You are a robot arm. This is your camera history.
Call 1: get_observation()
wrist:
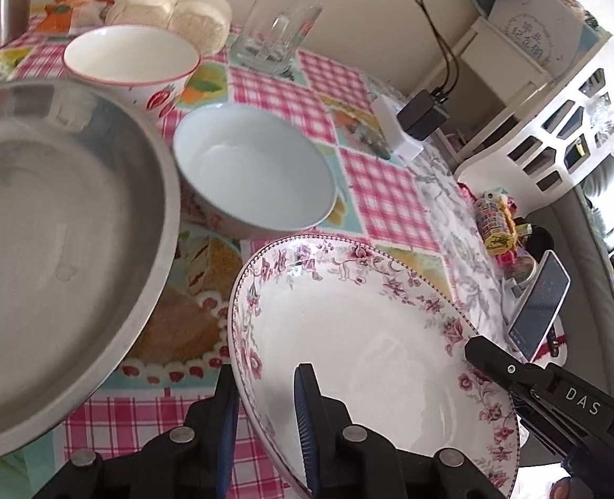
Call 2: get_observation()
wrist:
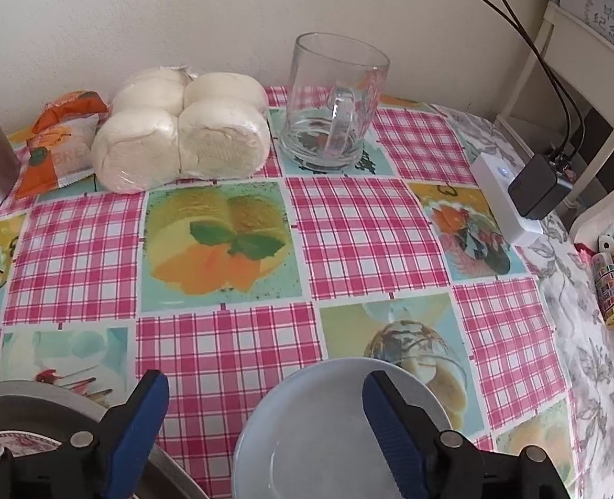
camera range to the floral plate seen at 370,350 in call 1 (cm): 17
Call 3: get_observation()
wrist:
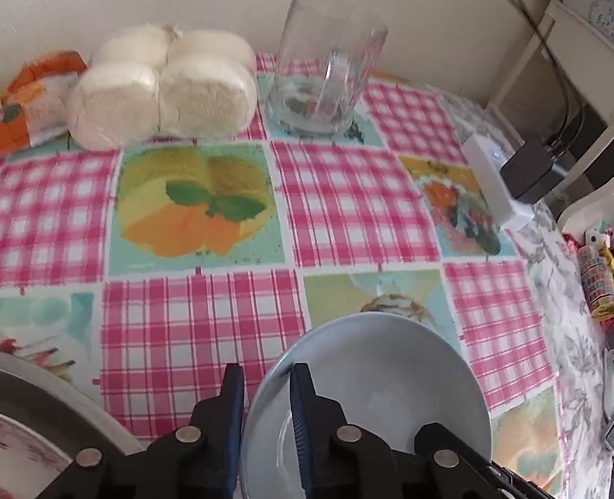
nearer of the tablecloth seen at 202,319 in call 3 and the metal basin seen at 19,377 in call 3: metal basin
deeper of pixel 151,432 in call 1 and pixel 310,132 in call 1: pixel 310,132 in call 1
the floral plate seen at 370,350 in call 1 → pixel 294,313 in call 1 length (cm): 5
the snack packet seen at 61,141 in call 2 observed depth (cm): 22
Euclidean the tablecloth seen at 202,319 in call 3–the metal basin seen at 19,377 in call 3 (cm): 11
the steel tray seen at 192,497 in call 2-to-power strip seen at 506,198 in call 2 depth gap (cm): 21
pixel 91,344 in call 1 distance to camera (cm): 11
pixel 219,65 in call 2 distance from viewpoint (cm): 37
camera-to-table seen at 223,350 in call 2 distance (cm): 19
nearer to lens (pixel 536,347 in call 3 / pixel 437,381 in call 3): pixel 437,381 in call 3
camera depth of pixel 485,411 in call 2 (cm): 20
